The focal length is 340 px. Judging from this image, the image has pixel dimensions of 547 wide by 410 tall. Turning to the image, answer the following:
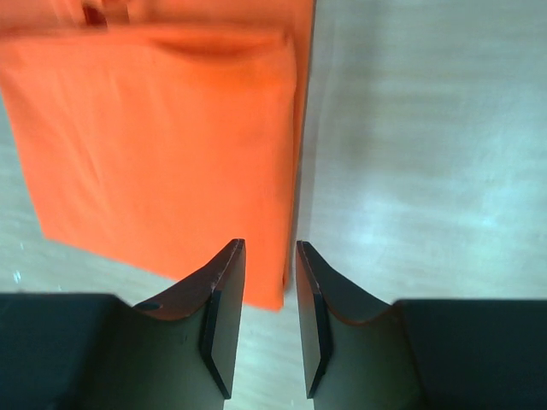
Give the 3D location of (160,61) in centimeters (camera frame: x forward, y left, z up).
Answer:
(17.8, 6.1, 7.7)

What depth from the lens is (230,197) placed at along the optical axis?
0.20 meters

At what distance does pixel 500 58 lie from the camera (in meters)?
0.14

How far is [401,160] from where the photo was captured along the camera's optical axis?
0.17m

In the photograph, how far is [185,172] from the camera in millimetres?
206

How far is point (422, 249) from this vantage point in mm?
189

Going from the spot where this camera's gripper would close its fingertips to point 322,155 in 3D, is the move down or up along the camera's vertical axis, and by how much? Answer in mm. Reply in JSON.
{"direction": "up", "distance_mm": 46}

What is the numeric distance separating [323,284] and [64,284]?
352 mm

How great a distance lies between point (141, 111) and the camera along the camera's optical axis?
0.20 metres

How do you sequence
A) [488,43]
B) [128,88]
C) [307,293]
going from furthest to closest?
[128,88], [488,43], [307,293]

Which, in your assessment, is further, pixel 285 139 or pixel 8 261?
pixel 8 261

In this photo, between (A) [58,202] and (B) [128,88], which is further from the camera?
(A) [58,202]

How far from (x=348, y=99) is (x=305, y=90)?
0.02 metres

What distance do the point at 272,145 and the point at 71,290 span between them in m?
0.30

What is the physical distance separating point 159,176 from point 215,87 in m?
0.07

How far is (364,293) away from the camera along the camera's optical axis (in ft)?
0.28

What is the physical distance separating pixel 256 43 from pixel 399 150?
0.295ft

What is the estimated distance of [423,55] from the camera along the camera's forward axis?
6.01 inches

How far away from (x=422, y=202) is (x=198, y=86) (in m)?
0.14

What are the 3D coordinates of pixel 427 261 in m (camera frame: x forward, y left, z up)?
(0.191, -0.088, -0.033)

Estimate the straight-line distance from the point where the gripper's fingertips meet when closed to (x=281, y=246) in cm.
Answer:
5.2

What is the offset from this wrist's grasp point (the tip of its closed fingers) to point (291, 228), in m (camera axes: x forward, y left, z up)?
(0.052, -0.013, 0.004)

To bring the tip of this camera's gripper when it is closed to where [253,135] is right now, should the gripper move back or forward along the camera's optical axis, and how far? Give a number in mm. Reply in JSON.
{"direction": "forward", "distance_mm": 29}

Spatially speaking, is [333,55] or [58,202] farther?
[58,202]

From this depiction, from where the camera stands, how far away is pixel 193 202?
0.21 meters

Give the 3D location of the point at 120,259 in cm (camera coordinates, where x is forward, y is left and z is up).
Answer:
(26.4, 12.2, -4.3)

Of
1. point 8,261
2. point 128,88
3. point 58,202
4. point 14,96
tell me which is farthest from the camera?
point 8,261
